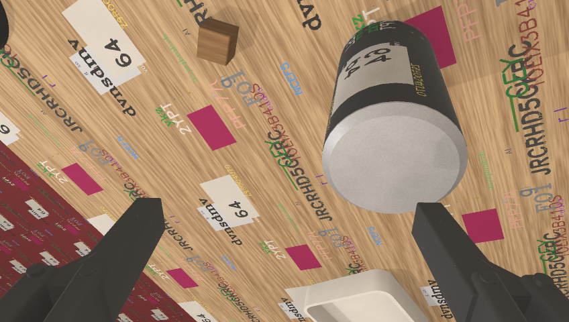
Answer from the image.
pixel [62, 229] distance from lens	69.0 in
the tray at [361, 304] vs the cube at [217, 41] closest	the cube
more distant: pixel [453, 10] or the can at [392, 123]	pixel [453, 10]
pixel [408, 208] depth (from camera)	7.0 in
